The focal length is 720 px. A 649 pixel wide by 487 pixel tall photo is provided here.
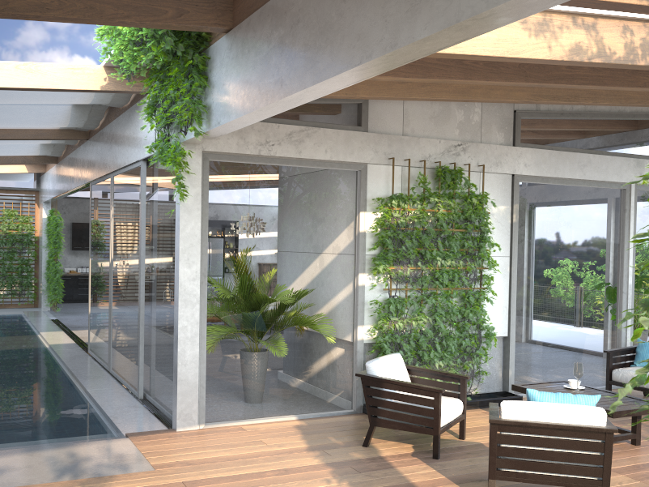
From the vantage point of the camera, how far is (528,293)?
343 inches

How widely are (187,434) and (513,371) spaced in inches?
159

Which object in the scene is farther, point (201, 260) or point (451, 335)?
point (451, 335)

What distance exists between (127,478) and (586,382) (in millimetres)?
6145

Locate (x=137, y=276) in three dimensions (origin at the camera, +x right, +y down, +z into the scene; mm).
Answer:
(-2167, 385, 8259)

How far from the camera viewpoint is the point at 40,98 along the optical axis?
8319 millimetres

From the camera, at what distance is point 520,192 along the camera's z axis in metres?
8.64

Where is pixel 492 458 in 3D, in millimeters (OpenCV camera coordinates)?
(1140, 1458, 4884)

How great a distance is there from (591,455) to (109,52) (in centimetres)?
547

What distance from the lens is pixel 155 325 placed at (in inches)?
308

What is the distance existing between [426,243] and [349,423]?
6.71ft

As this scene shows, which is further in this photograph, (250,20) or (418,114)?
(418,114)

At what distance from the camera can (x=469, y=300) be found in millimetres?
7988

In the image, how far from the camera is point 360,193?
7589 mm

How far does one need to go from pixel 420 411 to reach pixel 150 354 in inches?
134

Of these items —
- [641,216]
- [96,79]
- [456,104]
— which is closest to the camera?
[96,79]

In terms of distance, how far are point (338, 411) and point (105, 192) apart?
16.1 feet

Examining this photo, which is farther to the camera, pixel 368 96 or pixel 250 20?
pixel 368 96

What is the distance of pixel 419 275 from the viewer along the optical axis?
7.77 meters

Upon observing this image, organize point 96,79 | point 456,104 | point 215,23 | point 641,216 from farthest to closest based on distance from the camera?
1. point 641,216
2. point 456,104
3. point 96,79
4. point 215,23

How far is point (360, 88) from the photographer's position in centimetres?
699

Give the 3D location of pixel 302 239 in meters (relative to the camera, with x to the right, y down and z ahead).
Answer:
(-0.23, -0.04, 7.33)

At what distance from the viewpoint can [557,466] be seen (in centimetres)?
480
